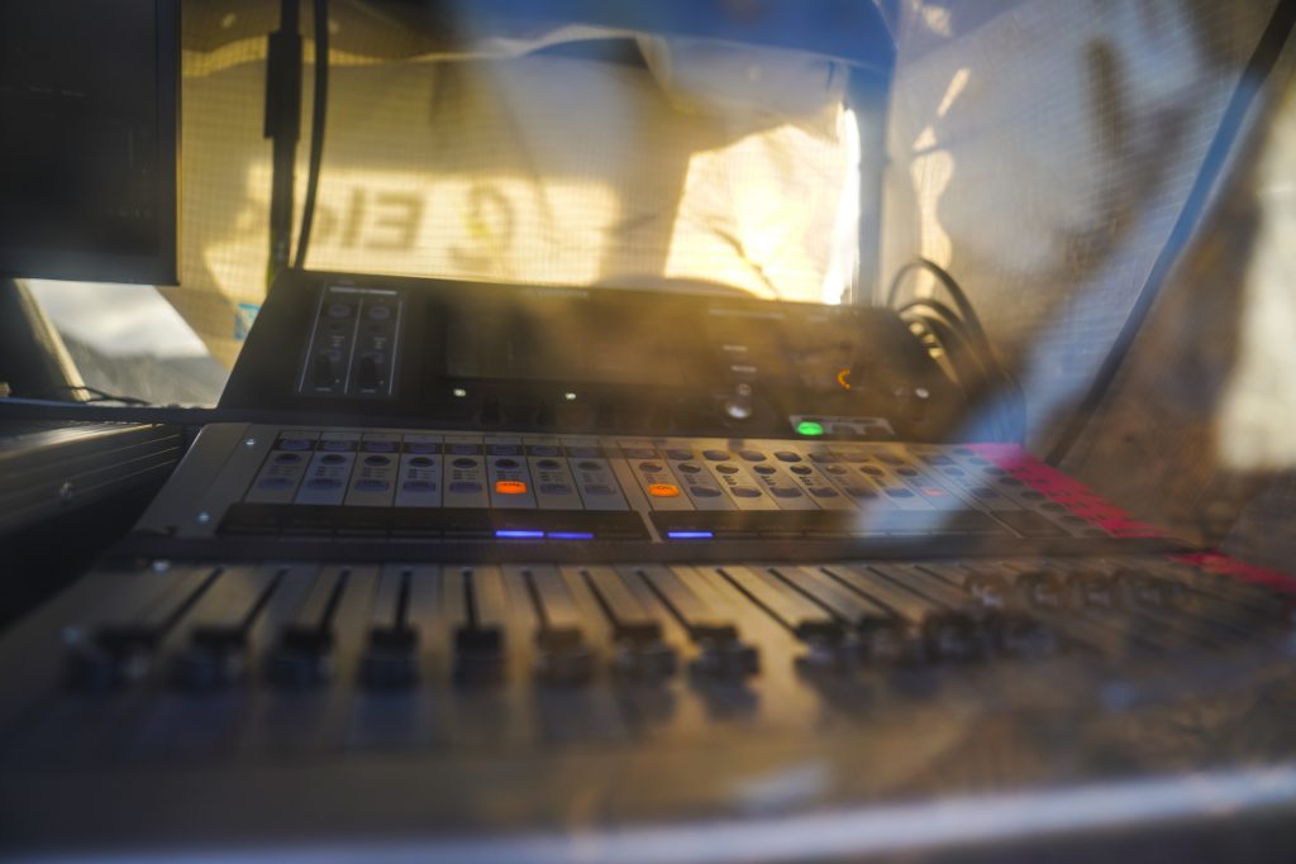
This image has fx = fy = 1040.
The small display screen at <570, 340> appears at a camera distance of 622 mm.
